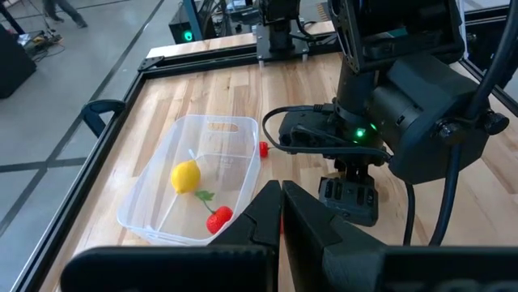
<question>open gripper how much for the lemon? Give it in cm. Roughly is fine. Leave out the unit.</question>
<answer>5</answer>
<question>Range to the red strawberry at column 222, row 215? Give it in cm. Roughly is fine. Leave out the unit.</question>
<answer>38</answer>
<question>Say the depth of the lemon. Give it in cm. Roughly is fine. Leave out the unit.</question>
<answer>42</answer>
